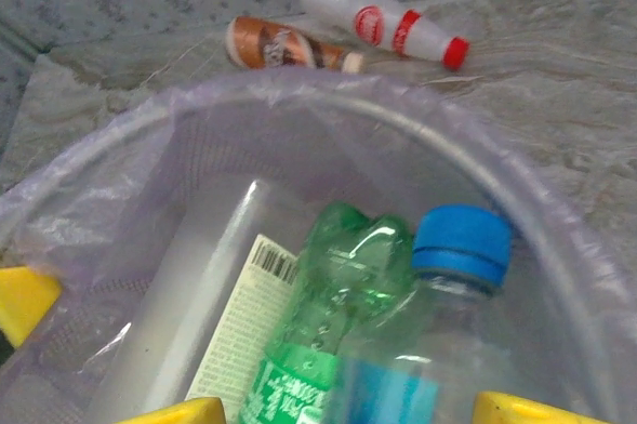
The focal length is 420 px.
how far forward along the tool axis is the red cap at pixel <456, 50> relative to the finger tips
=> 42.5 centimetres
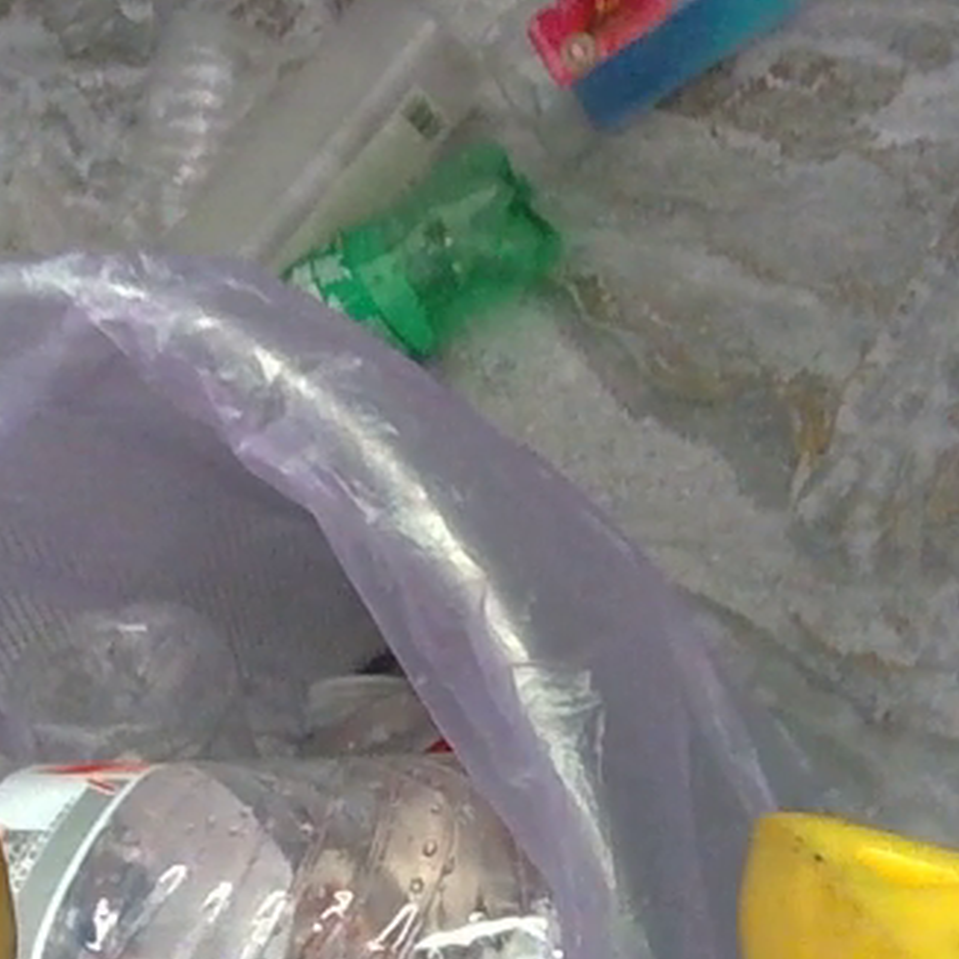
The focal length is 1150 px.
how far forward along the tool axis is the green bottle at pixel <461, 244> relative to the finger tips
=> 35.8 centimetres
